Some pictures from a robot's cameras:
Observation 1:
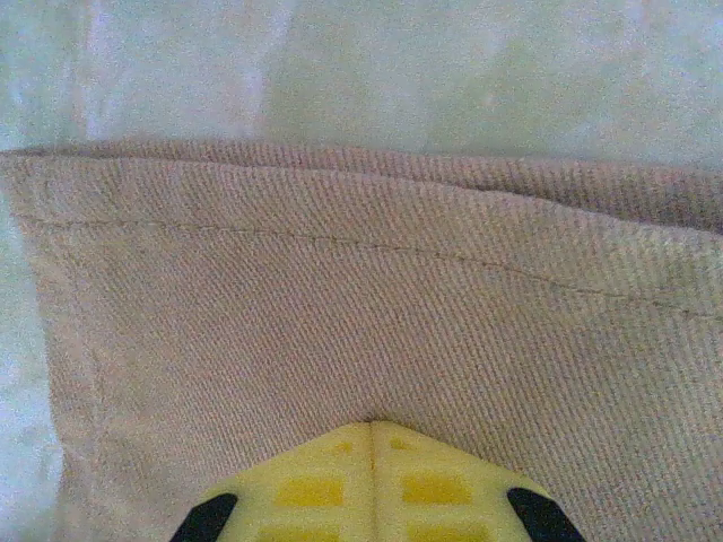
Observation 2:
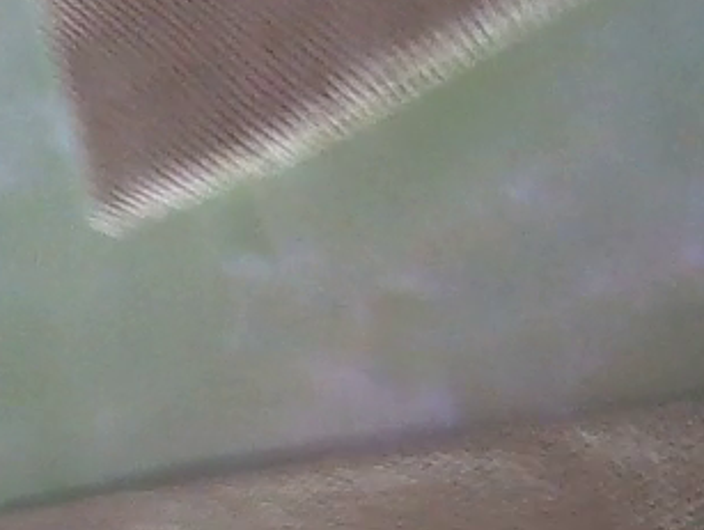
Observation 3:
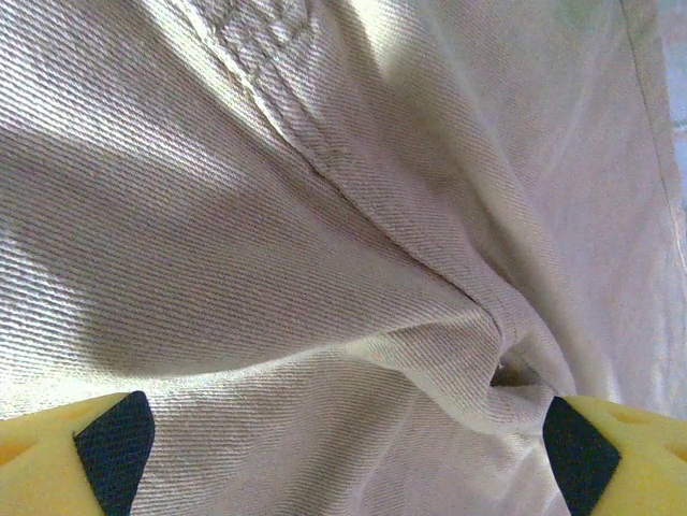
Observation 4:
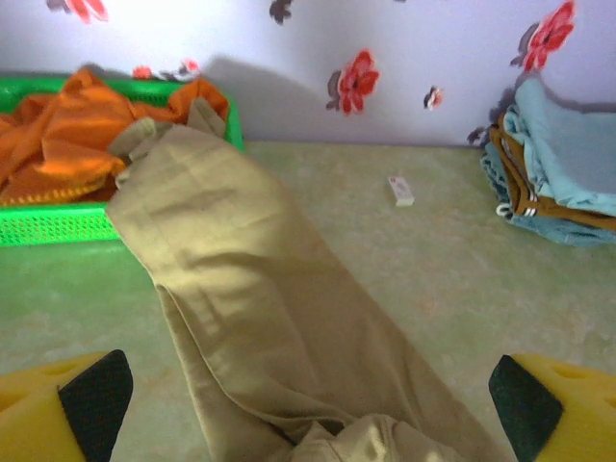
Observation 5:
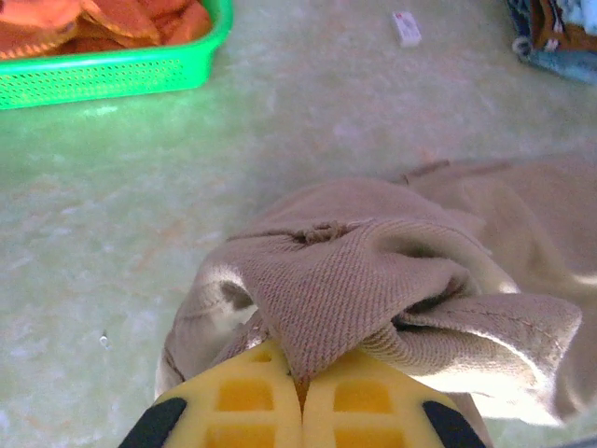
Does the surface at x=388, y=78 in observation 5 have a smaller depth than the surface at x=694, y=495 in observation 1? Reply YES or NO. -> NO
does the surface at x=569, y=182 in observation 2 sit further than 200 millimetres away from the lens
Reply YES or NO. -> NO
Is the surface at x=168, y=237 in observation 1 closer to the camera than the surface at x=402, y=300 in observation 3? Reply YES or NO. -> YES
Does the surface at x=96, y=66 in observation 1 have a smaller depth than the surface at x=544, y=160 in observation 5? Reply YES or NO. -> YES
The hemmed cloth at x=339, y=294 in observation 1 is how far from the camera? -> 84 millimetres
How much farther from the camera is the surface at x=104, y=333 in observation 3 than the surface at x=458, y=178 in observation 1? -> 31 millimetres
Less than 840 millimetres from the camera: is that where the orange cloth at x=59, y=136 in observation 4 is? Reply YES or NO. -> YES
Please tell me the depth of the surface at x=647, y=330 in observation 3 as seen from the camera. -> 349 millimetres
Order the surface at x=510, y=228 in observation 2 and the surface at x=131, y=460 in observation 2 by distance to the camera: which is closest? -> The surface at x=510, y=228 in observation 2
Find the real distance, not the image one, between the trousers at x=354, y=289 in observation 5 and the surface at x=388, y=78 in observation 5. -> 504 millimetres
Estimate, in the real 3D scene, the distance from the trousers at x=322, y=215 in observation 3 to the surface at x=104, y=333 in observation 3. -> 71 millimetres
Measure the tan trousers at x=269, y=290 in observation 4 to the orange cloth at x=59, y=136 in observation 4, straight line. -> 318 millimetres
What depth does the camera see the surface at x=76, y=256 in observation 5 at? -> 389 millimetres
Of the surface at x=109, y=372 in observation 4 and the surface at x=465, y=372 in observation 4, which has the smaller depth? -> The surface at x=109, y=372 in observation 4
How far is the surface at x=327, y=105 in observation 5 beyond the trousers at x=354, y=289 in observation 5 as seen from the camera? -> 409 millimetres
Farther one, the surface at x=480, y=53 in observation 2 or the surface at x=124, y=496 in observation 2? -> The surface at x=124, y=496 in observation 2
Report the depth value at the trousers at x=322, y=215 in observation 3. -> 138 millimetres
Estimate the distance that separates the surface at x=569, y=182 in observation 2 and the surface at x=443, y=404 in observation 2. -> 32 millimetres
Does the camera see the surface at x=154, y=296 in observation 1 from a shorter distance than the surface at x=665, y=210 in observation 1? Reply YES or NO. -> NO
